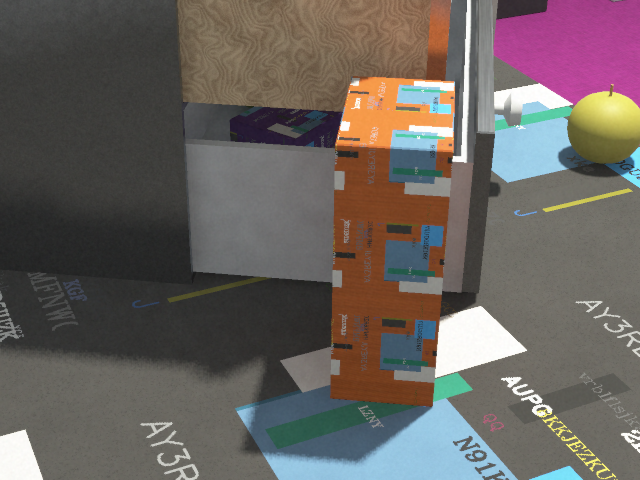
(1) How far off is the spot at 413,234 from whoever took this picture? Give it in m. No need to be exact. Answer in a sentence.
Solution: That's 0.61 m.
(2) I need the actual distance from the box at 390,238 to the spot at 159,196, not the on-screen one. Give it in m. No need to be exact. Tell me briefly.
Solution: Somewhere around 0.20 m.
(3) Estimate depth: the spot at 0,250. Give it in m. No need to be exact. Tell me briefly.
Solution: Maybe 0.79 m.
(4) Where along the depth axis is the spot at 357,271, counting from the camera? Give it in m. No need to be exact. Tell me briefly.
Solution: 0.62 m from the camera.
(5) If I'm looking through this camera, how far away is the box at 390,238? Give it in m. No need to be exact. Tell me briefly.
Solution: Approximately 0.61 m.
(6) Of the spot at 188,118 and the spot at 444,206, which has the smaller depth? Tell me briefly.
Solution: The spot at 444,206, I think.
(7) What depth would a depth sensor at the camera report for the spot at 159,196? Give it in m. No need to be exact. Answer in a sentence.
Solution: That's 0.75 m.
